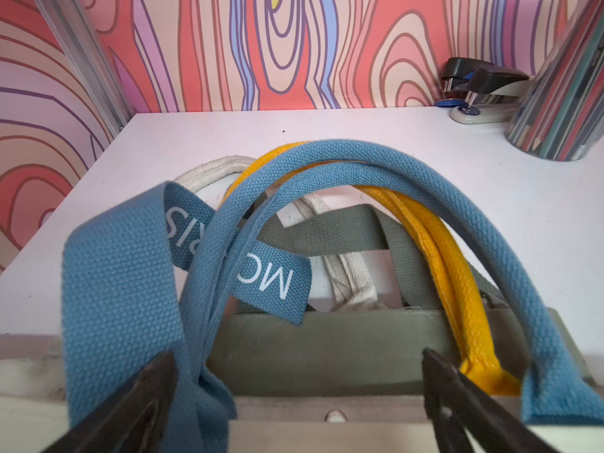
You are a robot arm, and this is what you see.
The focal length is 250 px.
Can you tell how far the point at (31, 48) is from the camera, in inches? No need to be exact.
Approx. 11 inches.
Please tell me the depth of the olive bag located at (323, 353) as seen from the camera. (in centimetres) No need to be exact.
Approx. 14 centimetres.
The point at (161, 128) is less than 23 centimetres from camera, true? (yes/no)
No.
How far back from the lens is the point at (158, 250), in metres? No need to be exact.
Approx. 0.09 metres.
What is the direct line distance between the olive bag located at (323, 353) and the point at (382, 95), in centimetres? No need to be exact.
Approx. 39 centimetres.
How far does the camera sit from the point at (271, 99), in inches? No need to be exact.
Approx. 16 inches.
